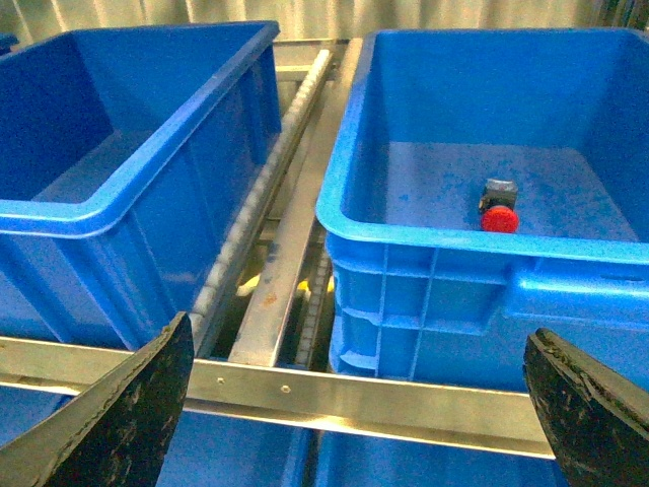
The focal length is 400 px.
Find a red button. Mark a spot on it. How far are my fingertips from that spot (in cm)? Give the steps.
Where the fingertips would meet: pixel (356, 338), depth ~ 10.0 cm
Red button: pixel (499, 218), depth ~ 44.5 cm
Forward = object depth - fingertip depth = 44.5 - 10.0 = 34.5 cm
Right of the fingertips ~ 18.5 cm
Down from the fingertips ~ -5.4 cm
Distance = sqrt(forward**2 + right**2 + down**2) = sqrt(34.5**2 + 18.5**2 + (-5.4)**2) = 39.5 cm
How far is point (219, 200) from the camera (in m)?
0.46
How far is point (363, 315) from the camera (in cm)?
25.6
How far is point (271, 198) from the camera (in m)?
0.57
